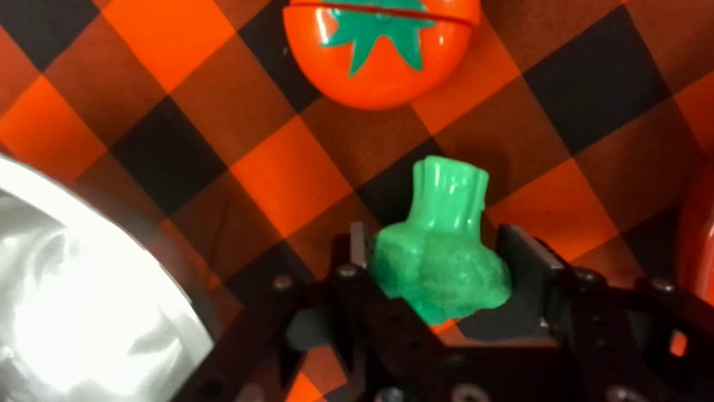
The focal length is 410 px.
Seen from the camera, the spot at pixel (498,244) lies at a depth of 173 millimeters.
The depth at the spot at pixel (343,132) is 169 millimeters.
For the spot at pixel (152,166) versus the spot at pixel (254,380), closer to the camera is the spot at pixel (254,380).
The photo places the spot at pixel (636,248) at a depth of 170 millimeters.
